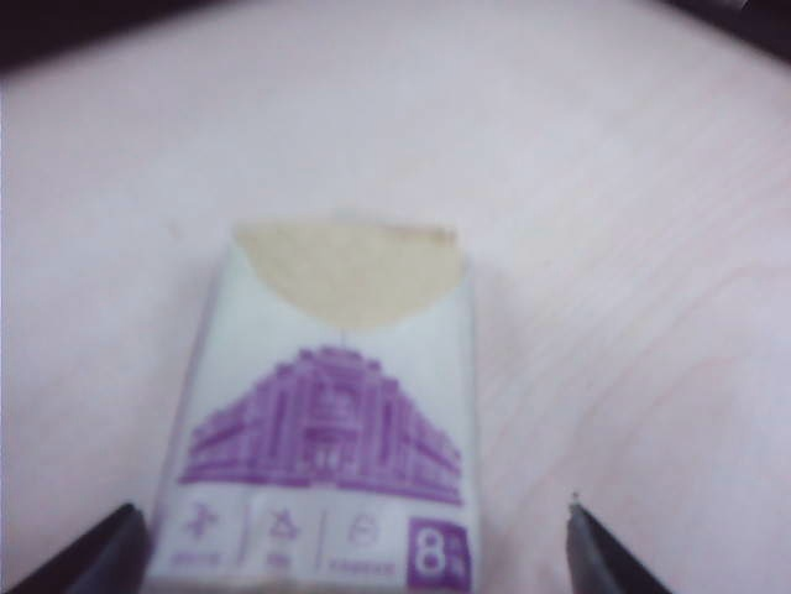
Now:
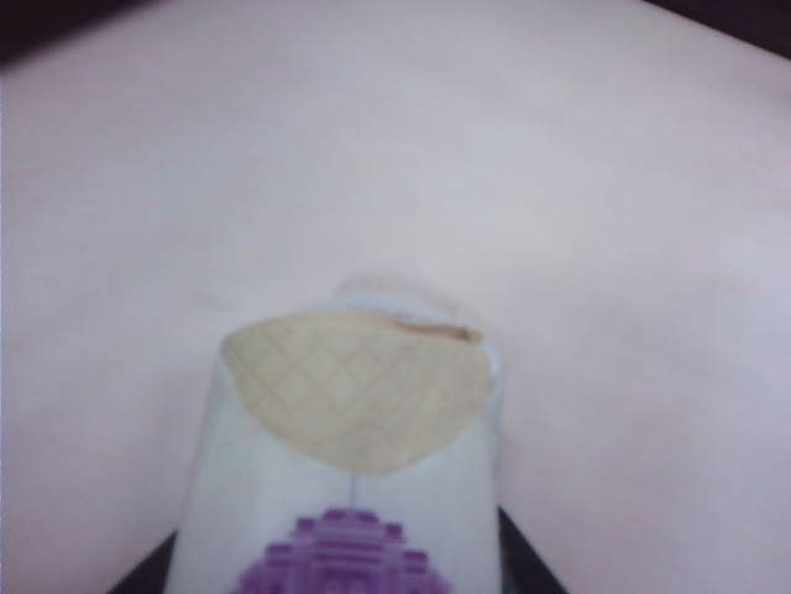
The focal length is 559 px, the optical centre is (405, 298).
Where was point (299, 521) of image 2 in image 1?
moved
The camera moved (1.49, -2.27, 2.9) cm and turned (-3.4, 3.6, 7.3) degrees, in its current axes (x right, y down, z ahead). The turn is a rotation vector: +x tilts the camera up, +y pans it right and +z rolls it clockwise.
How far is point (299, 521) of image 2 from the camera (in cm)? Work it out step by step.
Match in image 1: it moved, so can't triangulate
Depth by eye ~ 7.5 cm
